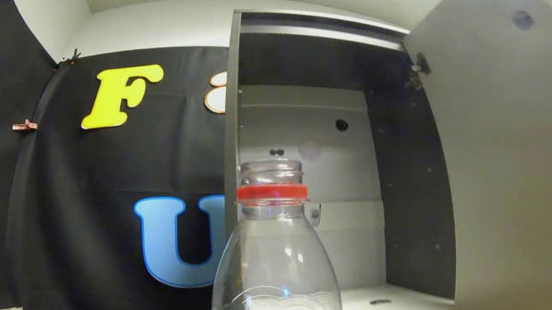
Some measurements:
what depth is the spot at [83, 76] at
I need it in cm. Approximately 82.3 cm.
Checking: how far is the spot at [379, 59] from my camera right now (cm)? The depth is 53.4 cm.
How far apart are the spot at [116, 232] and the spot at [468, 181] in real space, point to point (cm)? About 84.7 cm, straight-line.
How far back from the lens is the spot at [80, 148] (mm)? It's roughly 713 mm from the lens.
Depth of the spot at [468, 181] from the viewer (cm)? I'd estimate 33.1 cm.
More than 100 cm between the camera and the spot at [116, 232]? Nope.
